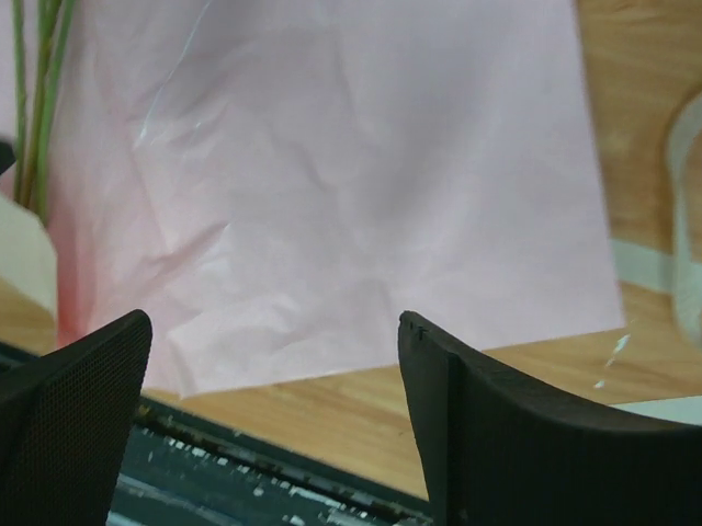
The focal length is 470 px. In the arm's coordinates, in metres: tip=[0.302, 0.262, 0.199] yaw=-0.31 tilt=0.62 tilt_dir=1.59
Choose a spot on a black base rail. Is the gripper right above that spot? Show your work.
Black base rail: at (249, 478)
Spot straight below the gripper: (345, 215)
Offset right in the picture ≈ -0.078 m
Offset up in the picture ≈ -0.241 m
Picture right, in the arm's axes = (cos(yaw), sin(yaw)) = (cos(-0.31), sin(-0.31)) = (0.952, -0.305)
Picture up, in the arm's axes = (-sin(yaw), cos(yaw)) = (0.305, 0.952)
Move = offset right × picture right + offset up × picture up = -0.078 × (0.952, -0.305) + (-0.241) × (0.305, 0.952) = (-0.148, -0.206) m
Goal = tip + move = (0.302, 0.262) + (-0.148, -0.206) = (0.154, 0.056) m
Distance to move = √((-0.148)² + (-0.206)²) = 0.254 m
Lined up (within 0.02 m)? 0.254 ≥ 0.02, so no
